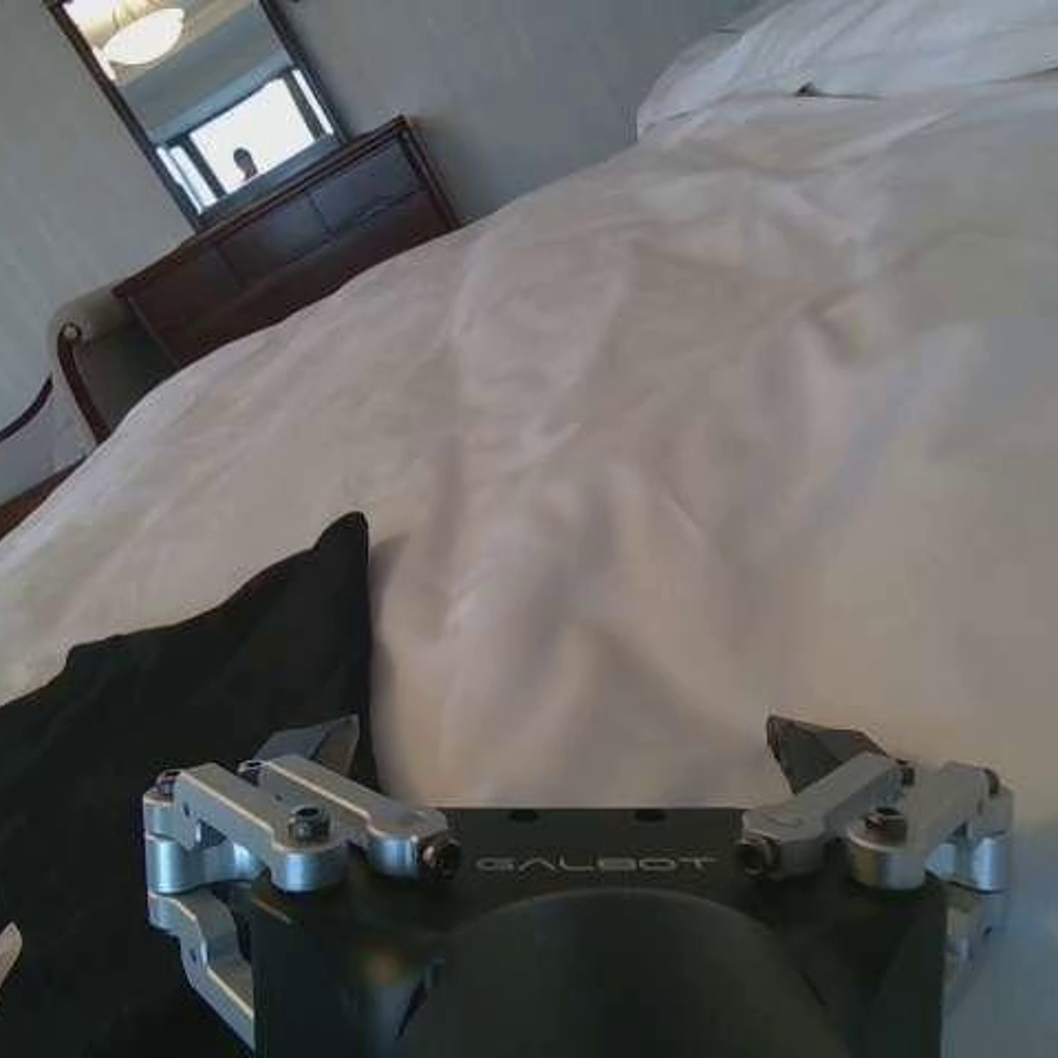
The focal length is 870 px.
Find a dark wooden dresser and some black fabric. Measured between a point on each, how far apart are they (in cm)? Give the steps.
Dark wooden dresser: at (369, 203), depth ~ 288.9 cm
Black fabric: at (7, 825), depth ~ 33.4 cm
Offset in the image plane ~ 127.3 cm
Depth offset = 288.9 - 33.4 = 255.5 cm
Straight-line distance = sqrt(offset in the image plane**2 + depth offset**2) = sqrt(127.3**2 + 255.5**2) = 285.5 cm
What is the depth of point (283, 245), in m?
2.930
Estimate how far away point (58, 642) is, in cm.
51.2
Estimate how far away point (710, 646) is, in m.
0.236
